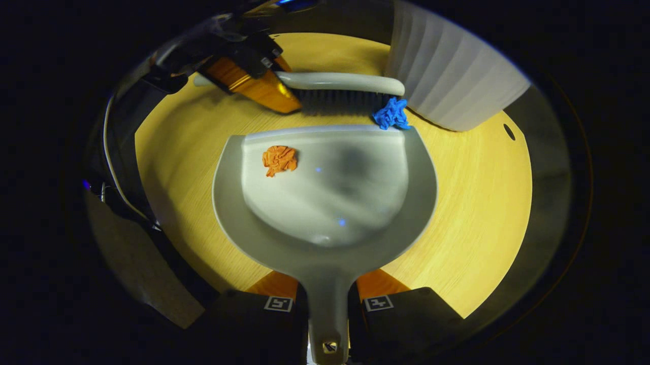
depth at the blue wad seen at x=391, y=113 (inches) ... 6.1
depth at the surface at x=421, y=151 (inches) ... 5.7
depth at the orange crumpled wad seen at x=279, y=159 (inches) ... 6.5
